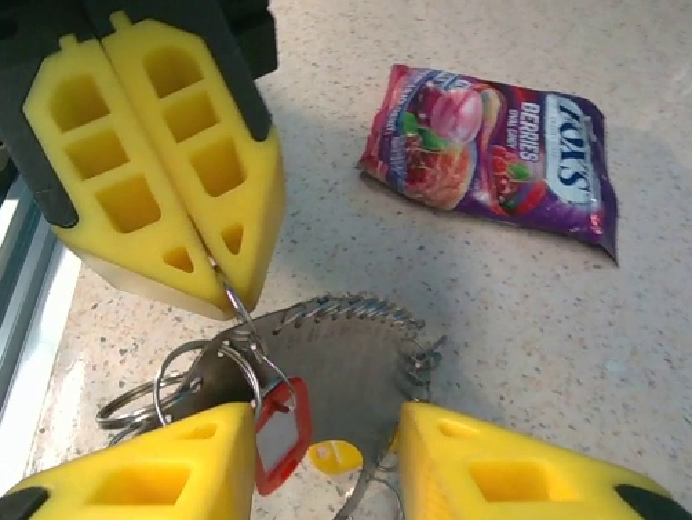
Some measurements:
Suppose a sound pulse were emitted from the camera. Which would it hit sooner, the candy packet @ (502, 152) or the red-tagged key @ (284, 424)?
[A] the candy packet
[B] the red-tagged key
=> [B]
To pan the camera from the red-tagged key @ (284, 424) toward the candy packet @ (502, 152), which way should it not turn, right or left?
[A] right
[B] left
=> [B]
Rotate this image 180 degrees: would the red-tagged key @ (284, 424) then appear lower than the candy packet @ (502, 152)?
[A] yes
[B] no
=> [B]
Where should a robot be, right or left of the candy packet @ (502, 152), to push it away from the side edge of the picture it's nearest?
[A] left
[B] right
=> [B]
